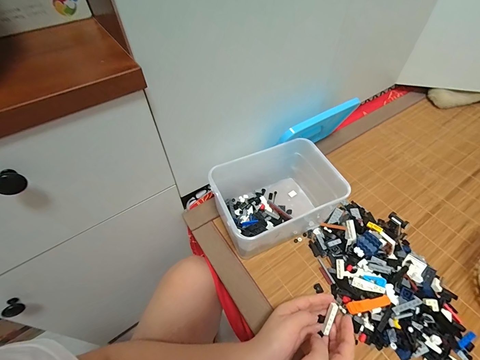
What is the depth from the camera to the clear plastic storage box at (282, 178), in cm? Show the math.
Opposite edges: (221, 219), (336, 168)
True size parallel to the image plane ≈ 23.9 cm
Size in the image = √((336 − 221)² + (219 − 168)²) = 126 px
Focal length ≈ 250 px
Depth = focal length × true size / size in the image = 250 × 23.9 / 126 = 47.4 cm
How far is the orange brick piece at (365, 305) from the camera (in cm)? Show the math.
Opposite edges: (346, 309), (390, 300)
True size parallel to the image plane ≈ 7.0 cm
Size in the image = √((390 − 346)² + (309 − 300)²) = 45 px
Depth = focal length × true size / size in the image = 250 × 7.0 / 45 = 38.9 cm
